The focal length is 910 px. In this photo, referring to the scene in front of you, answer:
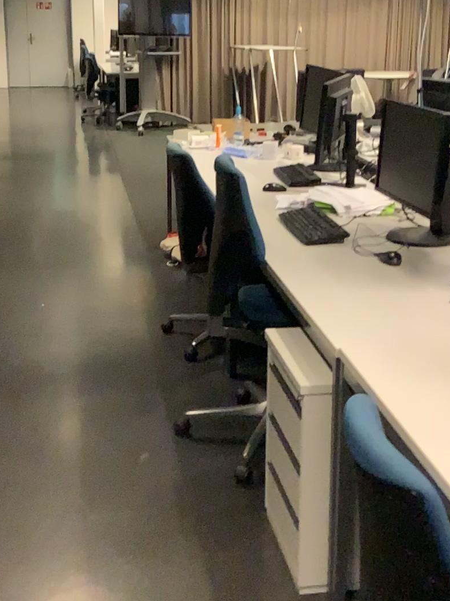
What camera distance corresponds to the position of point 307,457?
2.48 meters

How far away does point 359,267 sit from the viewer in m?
2.96

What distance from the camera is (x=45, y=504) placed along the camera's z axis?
116 inches

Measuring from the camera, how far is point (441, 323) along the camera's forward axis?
8.06 feet

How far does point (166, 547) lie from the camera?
2.76m

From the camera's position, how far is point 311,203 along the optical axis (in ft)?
12.8

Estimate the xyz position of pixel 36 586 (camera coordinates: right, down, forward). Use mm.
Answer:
(-516, 779, 2559)

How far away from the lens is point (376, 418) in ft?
5.62

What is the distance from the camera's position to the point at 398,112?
10.7 ft

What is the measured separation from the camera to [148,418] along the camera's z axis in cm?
358
